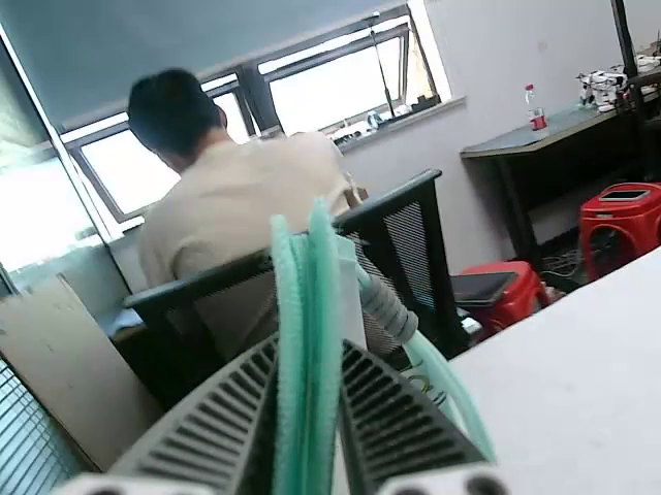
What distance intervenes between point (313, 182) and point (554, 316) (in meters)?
0.48

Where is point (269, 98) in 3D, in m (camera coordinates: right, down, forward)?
(-0.281, -0.693, 2.135)

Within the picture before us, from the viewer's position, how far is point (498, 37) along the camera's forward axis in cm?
238.2

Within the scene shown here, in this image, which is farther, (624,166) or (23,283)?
(624,166)

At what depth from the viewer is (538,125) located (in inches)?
86.63

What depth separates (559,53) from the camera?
2460mm

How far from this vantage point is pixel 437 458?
0.280ft

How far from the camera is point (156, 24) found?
1901 mm

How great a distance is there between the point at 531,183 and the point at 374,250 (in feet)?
6.45

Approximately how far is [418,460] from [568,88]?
112.81 inches

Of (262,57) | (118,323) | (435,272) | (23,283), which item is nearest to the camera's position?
(435,272)

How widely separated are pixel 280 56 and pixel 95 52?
75.4cm

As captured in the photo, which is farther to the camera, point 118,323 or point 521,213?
point 521,213

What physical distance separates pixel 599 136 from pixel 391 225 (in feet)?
7.20

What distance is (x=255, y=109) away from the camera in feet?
6.98

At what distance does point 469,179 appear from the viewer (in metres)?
2.46

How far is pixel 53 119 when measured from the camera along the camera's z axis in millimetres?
1879

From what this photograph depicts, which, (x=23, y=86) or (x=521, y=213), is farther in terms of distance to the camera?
(x=521, y=213)

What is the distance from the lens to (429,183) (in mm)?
651

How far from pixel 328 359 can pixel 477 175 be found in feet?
8.26

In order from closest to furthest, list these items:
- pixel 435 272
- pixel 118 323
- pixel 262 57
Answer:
pixel 435 272 < pixel 118 323 < pixel 262 57

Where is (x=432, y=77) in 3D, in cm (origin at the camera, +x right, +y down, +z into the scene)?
(51.5, -87.3, 236.9)

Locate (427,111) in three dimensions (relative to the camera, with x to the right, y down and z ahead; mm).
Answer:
(487, -698, 2357)
